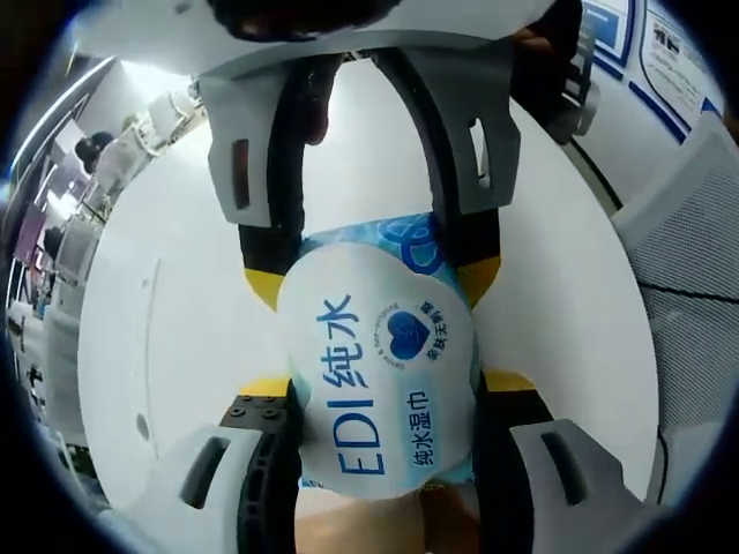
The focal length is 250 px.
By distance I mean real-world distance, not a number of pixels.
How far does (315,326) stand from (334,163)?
0.209m

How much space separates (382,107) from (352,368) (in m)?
0.328

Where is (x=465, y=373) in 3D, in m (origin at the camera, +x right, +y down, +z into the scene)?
(0.031, 0.038, 0.080)

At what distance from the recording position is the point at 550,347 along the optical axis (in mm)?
140

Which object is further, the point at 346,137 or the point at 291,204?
the point at 346,137

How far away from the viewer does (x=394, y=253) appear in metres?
0.102

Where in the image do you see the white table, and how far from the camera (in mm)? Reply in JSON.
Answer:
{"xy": [173, 300], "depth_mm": 209}

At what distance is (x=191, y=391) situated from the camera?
0.162 metres

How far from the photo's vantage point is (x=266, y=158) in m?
0.068

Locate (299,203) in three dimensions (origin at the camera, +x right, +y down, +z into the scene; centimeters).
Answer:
(-3.3, -2.7, 9.4)

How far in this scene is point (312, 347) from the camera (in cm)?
8.8

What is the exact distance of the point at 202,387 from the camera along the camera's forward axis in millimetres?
163

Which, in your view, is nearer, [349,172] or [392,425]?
[392,425]

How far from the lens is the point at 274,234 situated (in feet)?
0.293

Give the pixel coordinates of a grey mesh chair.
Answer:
[693, 267]

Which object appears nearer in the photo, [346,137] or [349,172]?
[349,172]

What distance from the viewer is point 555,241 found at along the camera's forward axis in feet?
0.564

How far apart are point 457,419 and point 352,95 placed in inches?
16.47

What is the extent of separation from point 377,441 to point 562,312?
16.4 centimetres
